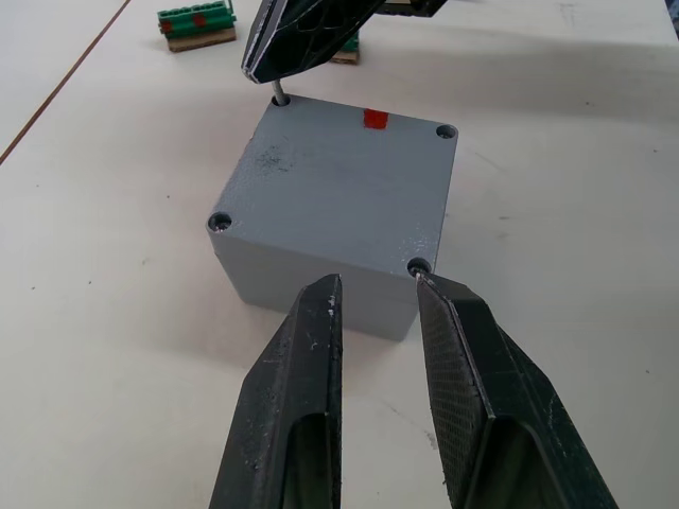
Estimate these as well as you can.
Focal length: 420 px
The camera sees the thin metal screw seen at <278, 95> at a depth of 16.3cm.
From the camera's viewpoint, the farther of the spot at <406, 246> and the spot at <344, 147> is the spot at <344, 147>.
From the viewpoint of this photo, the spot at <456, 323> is 7.3cm away.
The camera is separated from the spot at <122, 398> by 16.3cm.
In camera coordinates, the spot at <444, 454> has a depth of 7.7cm.
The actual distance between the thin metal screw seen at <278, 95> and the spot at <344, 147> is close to 3.6cm.
